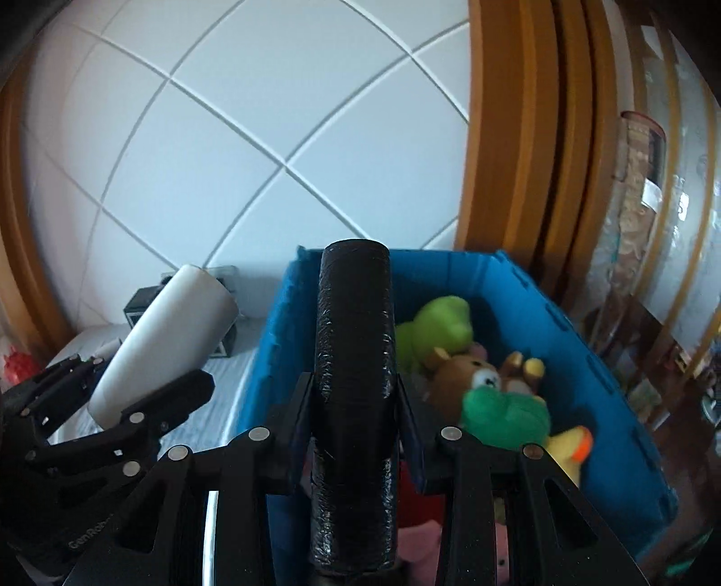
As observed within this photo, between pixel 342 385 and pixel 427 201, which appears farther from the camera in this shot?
pixel 427 201

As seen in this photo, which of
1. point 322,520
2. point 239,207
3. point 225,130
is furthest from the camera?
point 239,207

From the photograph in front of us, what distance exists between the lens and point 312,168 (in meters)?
0.578

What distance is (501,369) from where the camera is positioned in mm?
364

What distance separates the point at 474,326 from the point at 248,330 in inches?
23.05

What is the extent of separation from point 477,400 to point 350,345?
0.177m

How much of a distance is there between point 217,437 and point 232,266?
435 mm

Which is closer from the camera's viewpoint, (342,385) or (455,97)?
(342,385)

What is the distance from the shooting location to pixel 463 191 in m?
0.574

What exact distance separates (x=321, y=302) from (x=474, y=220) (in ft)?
1.880

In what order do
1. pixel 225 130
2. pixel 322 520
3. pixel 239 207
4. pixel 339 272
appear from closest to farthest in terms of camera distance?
pixel 322 520, pixel 339 272, pixel 225 130, pixel 239 207

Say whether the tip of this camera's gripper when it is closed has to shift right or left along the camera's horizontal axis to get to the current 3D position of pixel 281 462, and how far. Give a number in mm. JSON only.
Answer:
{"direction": "left", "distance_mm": 22}

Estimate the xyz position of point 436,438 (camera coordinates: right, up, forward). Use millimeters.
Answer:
(24, -39, 75)

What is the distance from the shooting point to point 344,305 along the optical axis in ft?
0.375

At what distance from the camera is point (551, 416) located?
0.976 ft

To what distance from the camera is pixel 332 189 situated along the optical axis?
2.008ft

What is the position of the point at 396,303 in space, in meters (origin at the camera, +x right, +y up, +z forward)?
(0.078, 0.009, 0.528)

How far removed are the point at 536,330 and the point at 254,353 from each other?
0.621 m

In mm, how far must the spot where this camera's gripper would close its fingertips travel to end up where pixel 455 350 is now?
307

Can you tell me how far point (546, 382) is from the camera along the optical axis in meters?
0.322

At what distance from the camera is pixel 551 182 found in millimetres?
515

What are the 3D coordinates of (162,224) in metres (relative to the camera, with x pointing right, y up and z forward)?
(-0.516, 0.225, 0.589)

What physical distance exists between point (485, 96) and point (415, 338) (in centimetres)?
52.3

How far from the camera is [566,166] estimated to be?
469mm

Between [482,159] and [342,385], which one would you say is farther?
[482,159]

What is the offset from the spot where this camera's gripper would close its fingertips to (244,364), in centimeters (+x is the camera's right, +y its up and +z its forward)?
(-27.2, -10.0, 50.5)

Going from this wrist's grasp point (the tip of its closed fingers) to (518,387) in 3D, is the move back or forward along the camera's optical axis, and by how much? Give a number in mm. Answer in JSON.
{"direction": "forward", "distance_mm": 187}
